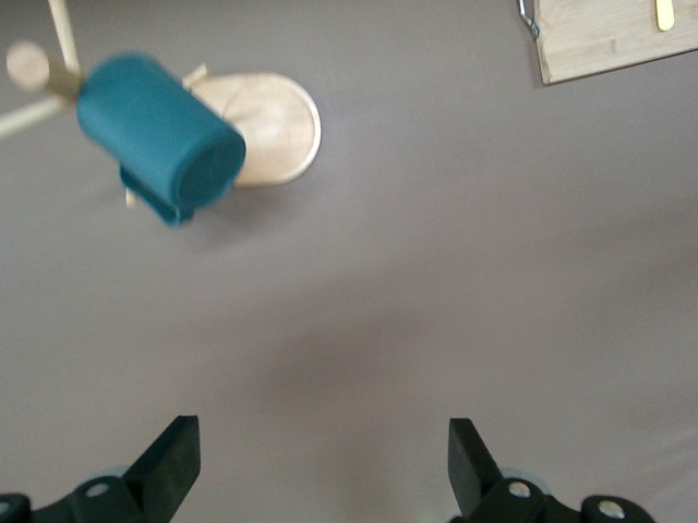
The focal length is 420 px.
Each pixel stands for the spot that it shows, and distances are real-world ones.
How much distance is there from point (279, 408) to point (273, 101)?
421mm

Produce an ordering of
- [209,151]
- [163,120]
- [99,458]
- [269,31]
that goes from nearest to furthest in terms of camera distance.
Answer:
[163,120] → [209,151] → [269,31] → [99,458]

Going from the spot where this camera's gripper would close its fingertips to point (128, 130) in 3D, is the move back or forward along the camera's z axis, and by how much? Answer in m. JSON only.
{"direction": "forward", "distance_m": 0.131}

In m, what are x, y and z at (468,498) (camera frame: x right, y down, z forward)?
(0.034, 0.069, 0.124)

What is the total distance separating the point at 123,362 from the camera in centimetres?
57.5

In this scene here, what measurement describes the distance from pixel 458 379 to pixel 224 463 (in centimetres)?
36.5

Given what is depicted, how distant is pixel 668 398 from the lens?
670 millimetres

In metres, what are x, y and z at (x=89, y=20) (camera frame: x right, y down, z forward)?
(-0.319, -0.299, 0.509)

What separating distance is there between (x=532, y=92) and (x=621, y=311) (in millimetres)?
353

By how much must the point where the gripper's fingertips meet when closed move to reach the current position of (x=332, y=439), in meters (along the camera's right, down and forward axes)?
(-0.020, 0.194, 0.458)

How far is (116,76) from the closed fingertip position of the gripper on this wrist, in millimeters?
282

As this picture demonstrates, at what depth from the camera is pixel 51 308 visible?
0.56 meters

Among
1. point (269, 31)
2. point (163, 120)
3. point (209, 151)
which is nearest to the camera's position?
point (163, 120)

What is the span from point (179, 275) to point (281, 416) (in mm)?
248

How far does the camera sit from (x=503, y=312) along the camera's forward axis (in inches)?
24.34

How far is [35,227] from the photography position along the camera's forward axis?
538 mm

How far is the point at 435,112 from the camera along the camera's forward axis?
22.26 inches

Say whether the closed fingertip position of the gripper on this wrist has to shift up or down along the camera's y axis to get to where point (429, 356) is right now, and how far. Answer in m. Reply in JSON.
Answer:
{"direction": "down", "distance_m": 0.070}

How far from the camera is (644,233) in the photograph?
0.62 m

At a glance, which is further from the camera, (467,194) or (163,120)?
(467,194)

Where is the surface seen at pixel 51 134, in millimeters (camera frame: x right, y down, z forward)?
(-376, -165, 523)

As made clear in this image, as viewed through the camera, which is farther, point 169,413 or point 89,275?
point 169,413

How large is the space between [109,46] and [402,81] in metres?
0.37

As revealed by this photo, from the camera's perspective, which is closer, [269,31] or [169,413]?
[269,31]

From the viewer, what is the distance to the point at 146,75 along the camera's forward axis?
1.001ft

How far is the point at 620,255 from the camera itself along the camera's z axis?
2.047 feet

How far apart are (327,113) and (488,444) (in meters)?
0.54
